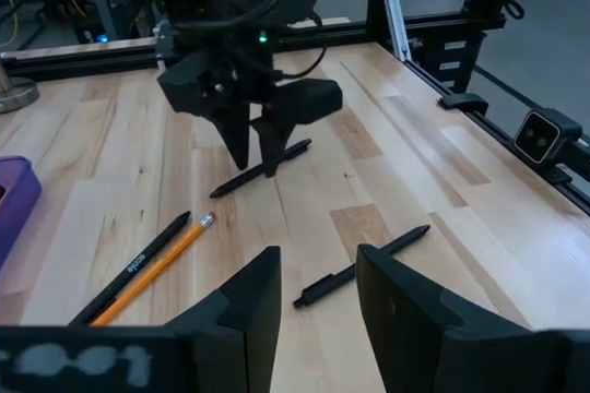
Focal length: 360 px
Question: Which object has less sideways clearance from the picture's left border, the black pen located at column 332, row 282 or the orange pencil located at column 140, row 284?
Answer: The orange pencil

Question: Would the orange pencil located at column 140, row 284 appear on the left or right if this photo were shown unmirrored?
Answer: Left

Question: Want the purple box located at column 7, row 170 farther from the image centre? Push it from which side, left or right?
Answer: Right

